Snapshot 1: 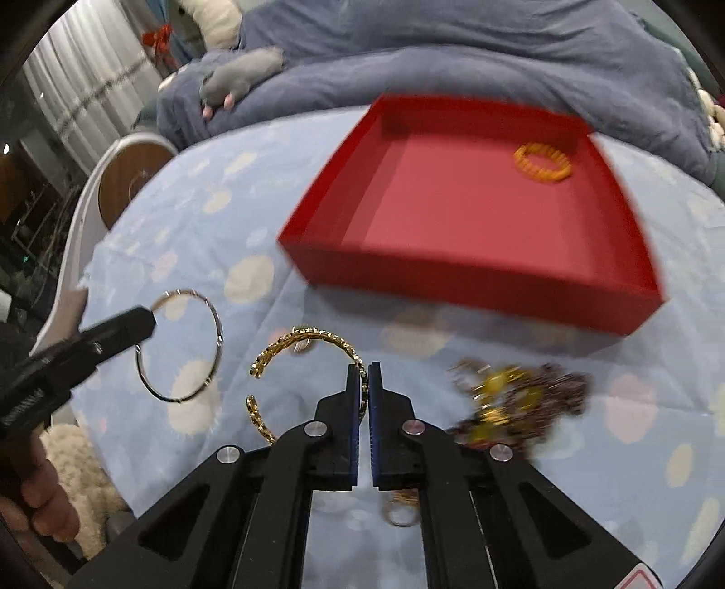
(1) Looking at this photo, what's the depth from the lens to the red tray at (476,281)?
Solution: 14.0cm.
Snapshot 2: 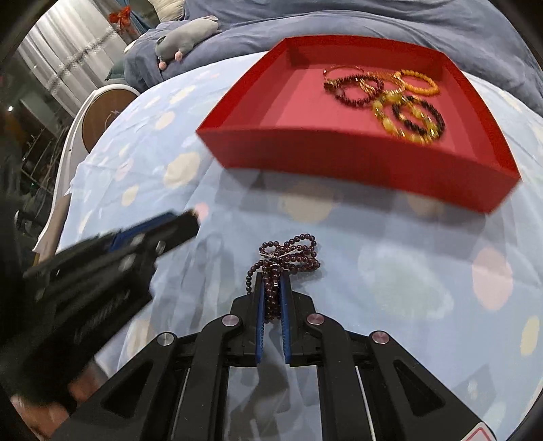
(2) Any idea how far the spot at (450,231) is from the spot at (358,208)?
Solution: 7.2cm.
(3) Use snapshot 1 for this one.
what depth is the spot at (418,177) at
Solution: 24.4cm.
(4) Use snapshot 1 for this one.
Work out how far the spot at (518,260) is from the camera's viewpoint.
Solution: 17.7cm.
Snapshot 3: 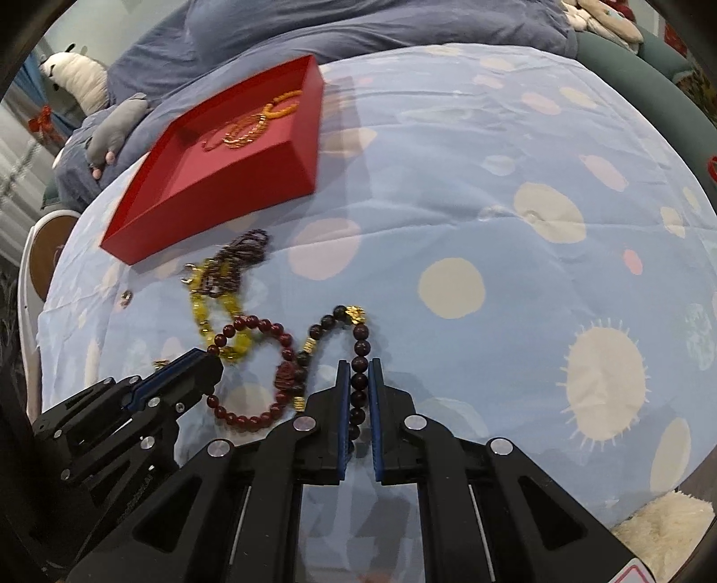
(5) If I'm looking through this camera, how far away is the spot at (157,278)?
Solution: 20.8cm.
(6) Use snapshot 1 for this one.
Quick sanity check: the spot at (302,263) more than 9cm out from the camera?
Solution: Yes.
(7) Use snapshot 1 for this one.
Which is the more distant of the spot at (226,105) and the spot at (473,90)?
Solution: The spot at (226,105).
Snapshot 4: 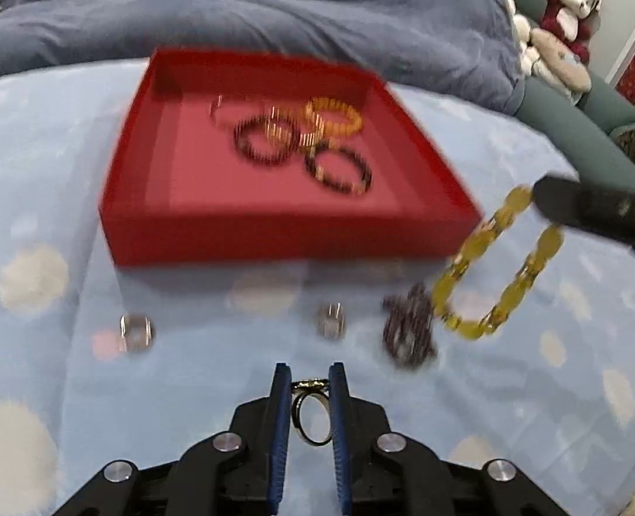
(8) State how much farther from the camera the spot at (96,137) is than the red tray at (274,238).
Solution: 5.7cm.
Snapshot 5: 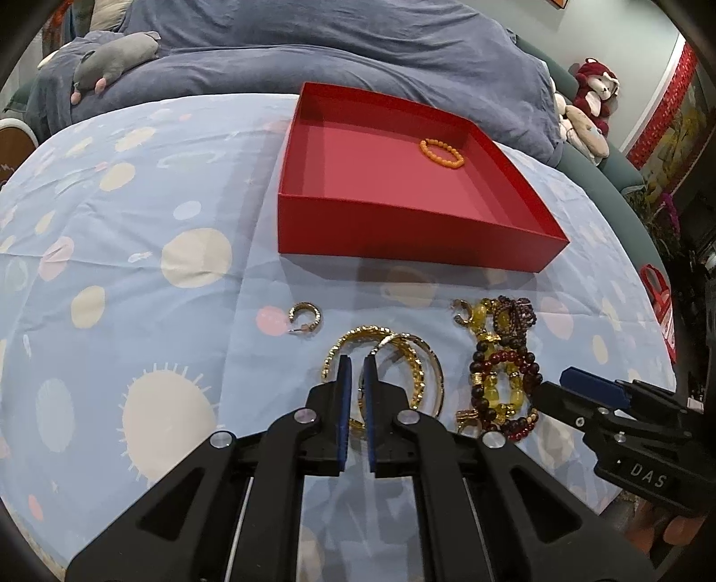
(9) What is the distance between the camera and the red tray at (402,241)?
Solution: 17.7cm.
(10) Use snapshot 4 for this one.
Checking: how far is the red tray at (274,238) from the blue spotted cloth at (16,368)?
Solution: 16.7cm.
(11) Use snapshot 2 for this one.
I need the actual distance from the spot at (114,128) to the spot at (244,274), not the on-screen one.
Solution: 60.0cm.
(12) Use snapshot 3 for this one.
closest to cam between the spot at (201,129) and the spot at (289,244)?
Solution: The spot at (289,244).
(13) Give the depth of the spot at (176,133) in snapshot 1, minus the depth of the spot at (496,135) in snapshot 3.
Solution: 69.1cm.
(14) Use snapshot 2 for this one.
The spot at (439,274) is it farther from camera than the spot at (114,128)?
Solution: No.
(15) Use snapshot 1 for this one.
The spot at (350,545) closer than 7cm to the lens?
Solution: No.
